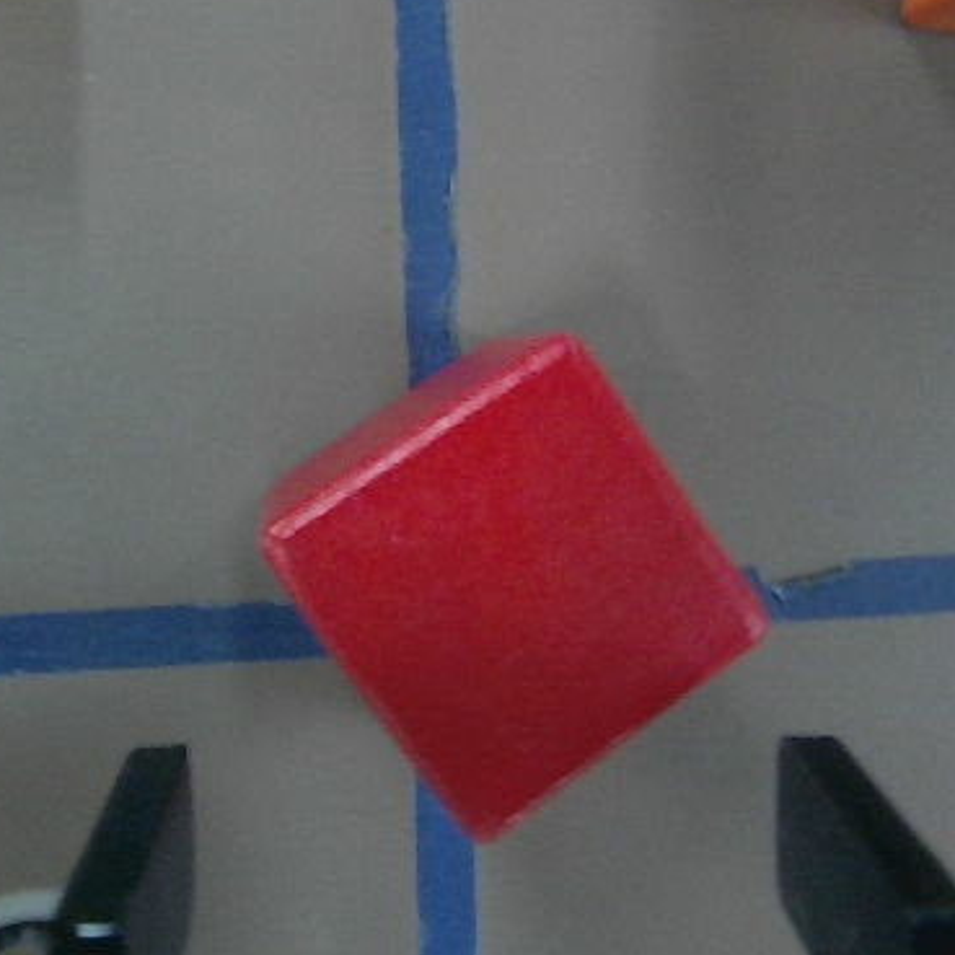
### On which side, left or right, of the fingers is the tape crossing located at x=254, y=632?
Going by the photo, left.

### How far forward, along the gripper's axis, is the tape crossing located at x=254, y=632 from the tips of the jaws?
Estimated 0.04m.

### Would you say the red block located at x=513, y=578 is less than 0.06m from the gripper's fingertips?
yes

